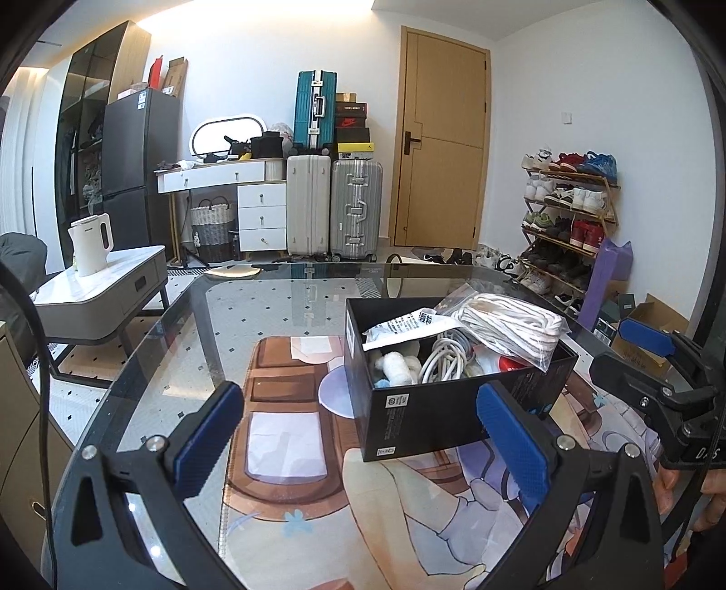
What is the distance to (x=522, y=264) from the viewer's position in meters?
1.813

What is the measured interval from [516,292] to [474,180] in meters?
2.270

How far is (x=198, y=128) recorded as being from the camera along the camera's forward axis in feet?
5.453

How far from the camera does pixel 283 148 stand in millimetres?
1705

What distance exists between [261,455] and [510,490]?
0.183m

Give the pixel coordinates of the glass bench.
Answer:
[182, 345]

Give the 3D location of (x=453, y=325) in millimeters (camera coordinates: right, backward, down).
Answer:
(61, -179, 16)

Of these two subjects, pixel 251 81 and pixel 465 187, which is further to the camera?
pixel 465 187

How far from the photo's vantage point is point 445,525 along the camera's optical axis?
12.7cm

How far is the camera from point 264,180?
1674mm

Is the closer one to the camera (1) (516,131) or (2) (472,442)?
(2) (472,442)

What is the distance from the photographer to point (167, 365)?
0.818 ft

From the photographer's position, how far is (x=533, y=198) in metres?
1.453

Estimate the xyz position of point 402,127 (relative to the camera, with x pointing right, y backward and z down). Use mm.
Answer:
(350, -2029, -1488)

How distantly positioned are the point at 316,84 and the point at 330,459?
2.031m

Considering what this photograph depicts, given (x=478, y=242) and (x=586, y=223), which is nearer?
(x=586, y=223)

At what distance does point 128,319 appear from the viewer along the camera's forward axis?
0.732 metres

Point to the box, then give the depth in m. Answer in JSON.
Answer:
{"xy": [436, 409], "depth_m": 0.159}

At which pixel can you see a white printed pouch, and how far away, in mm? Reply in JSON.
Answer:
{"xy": [409, 325], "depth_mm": 198}

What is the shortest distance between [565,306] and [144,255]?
2198mm
